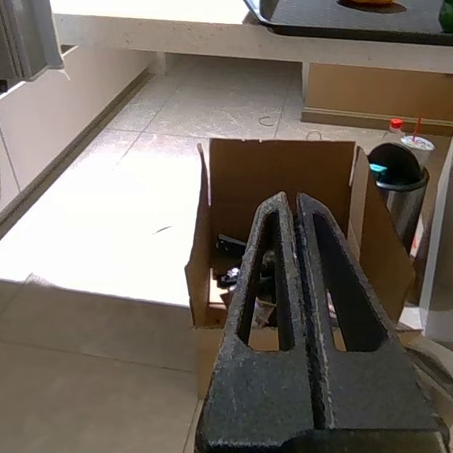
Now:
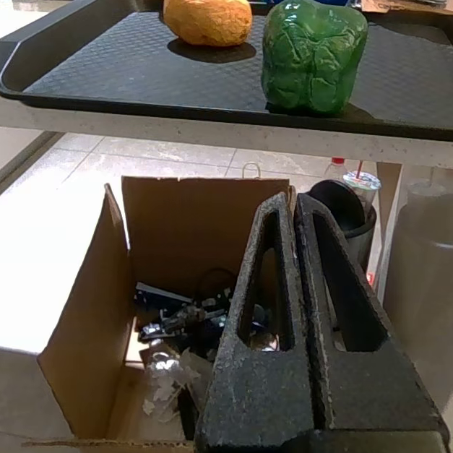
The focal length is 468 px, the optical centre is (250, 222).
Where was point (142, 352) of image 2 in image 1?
[223, 296]
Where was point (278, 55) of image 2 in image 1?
out of view
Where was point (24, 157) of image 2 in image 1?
[85, 135]
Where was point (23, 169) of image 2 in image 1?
[86, 145]
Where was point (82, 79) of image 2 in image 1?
[300, 18]
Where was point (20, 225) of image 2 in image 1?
[93, 193]
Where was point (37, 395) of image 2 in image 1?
[135, 330]
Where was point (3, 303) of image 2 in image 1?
[90, 257]
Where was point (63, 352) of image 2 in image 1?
[192, 272]
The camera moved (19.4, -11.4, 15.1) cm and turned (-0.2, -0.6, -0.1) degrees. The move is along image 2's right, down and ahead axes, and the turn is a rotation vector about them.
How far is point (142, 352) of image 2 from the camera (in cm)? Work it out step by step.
Match in image 1: (223, 296)
Lens distortion: small
Corrected for the turn = (223, 296) rotated by (0.2, 0.6, 0.1) degrees = (228, 294)
Parallax in x = 228 - 142 = 86 px
Pixels from centre = 228 - 250 = -22 px
Depth = (focal length · move right - pixels from centre · move ahead) / parallax = (468 · 19.4 - (-22) · 15.1) / 86 = (9079.2 - (-332.2)) / 86 = 9411.4 / 86 = 109.4 cm
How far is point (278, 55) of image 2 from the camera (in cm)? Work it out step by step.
Match in image 1: out of view, so can't triangulate
Depth by eye ≈ 27.6 cm
